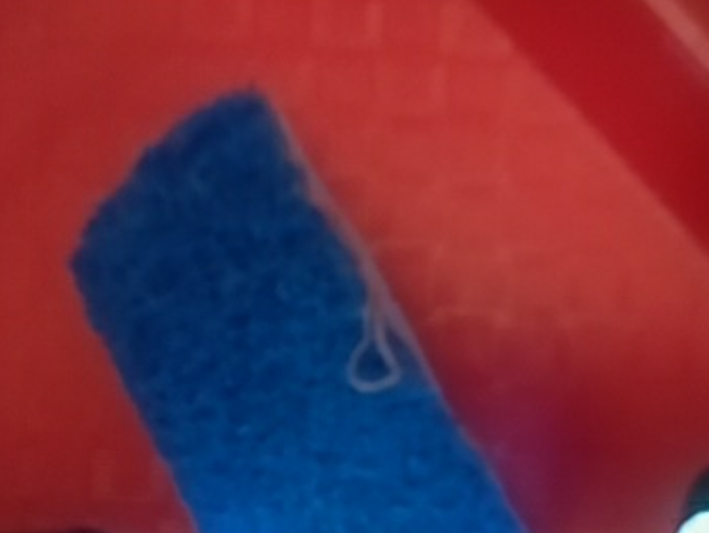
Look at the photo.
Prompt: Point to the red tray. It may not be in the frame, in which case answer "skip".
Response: (30, 41)

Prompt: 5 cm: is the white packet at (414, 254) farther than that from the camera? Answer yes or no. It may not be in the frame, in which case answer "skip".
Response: skip

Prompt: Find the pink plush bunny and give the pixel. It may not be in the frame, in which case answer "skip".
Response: skip

